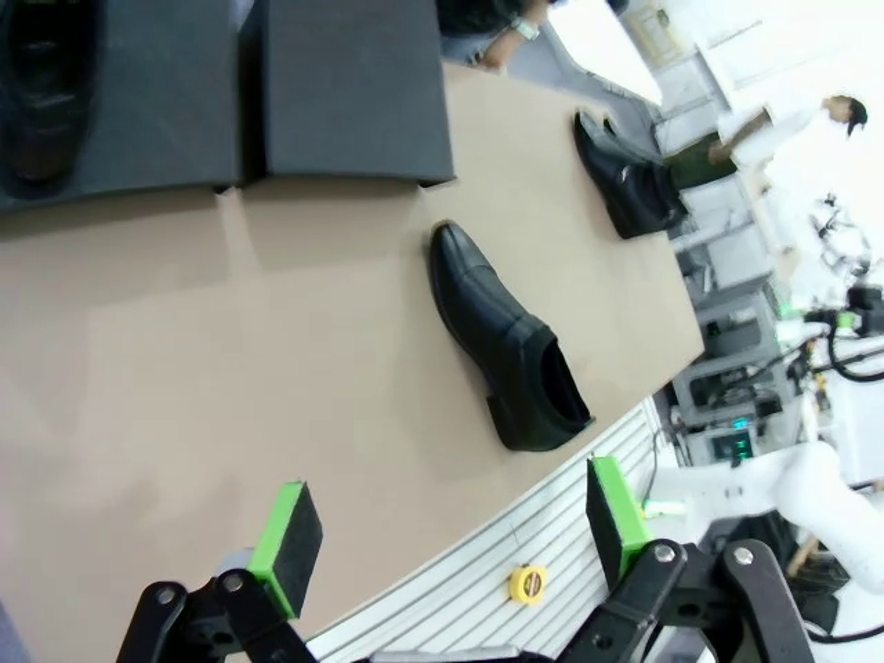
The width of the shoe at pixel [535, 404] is 8.3 centimeters.
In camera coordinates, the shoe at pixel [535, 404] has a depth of 48.6 centimeters.
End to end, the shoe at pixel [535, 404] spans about 26.8 centimeters.
